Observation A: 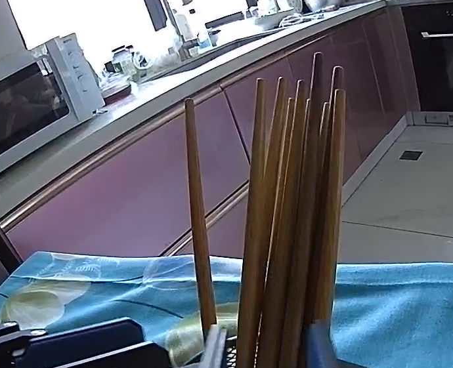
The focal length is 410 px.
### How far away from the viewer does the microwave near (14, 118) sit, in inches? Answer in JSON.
{"value_in": 35.6}

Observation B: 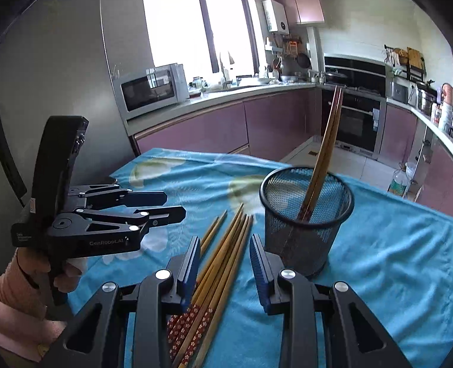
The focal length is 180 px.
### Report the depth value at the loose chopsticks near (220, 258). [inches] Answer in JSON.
{"value_in": 8.3}

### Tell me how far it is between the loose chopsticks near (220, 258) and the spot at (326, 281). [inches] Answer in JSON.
{"value_in": 5.2}

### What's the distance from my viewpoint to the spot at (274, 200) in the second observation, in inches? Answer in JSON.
{"value_in": 7.3}

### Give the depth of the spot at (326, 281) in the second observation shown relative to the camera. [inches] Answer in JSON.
{"value_in": 6.3}

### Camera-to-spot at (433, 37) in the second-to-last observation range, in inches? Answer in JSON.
{"value_in": 73.5}

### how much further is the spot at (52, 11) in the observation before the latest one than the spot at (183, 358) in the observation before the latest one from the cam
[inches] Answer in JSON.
{"value_in": 43.9}

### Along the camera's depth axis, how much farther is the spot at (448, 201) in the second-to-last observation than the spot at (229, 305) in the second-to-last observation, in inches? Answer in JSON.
{"value_in": 45.8}

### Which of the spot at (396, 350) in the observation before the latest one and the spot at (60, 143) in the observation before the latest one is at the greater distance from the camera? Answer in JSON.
{"value": "spot at (60, 143) in the observation before the latest one"}

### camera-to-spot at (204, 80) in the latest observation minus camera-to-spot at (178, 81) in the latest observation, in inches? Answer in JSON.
{"value_in": 21.7}

